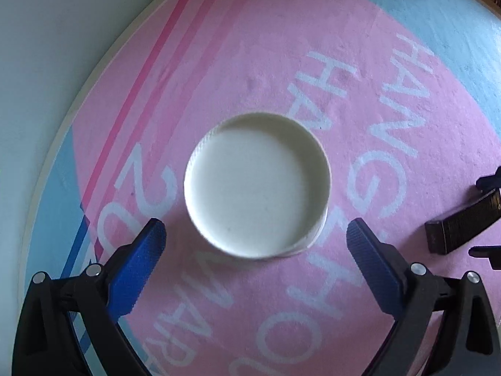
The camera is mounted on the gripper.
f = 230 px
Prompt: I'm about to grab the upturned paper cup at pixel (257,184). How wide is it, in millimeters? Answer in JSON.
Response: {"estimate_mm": 51}

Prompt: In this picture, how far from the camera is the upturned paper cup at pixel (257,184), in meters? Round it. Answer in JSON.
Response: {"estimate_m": 0.08}

